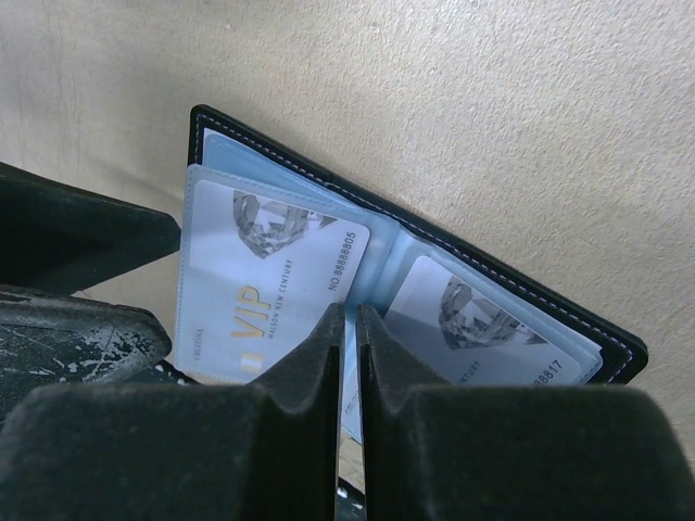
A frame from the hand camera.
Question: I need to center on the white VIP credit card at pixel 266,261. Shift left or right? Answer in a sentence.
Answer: To bring the tool in line with the white VIP credit card at pixel 266,261, nudge it left.

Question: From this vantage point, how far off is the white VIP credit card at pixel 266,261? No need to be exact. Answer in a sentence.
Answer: The white VIP credit card at pixel 266,261 is at a depth of 6 in.

